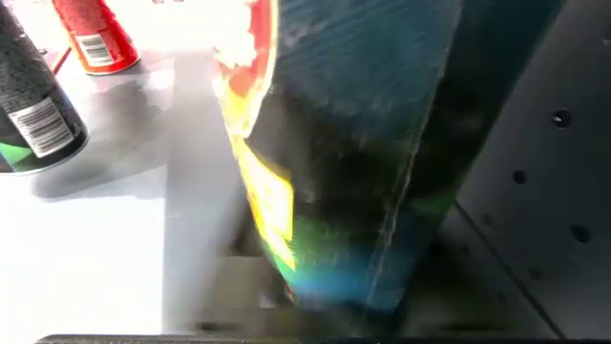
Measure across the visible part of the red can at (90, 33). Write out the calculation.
True span ≈ 5.9 cm
Opposite edges: (71, 45), (115, 19)
Span in pixels = √((115 - 71)² + (45 - 19)²) = 51 px
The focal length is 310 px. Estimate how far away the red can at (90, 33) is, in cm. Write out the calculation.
Depth = focal length · true span / span in pixels = 310 · 5.9 / 51 = 35.9 cm
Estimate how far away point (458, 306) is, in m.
0.073
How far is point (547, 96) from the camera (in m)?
0.104
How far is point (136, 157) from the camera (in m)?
0.288
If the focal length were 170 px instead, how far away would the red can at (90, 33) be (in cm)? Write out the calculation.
Depth = focal length · true span / span in pixels = 170 · 5.9 / 51 = 19.7 cm
